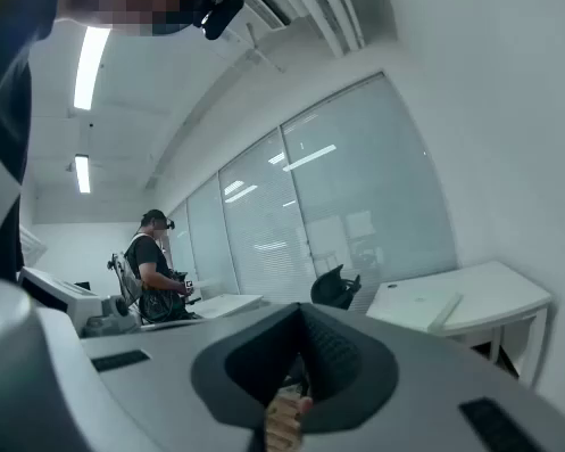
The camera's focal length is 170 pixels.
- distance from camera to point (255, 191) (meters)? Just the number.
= 1.799
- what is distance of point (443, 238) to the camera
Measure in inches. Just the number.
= 33.3
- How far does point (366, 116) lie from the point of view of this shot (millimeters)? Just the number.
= 1107
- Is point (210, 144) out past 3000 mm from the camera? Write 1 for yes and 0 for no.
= 0
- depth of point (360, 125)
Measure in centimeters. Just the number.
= 114.0
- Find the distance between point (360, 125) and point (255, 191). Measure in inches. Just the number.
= 47.0
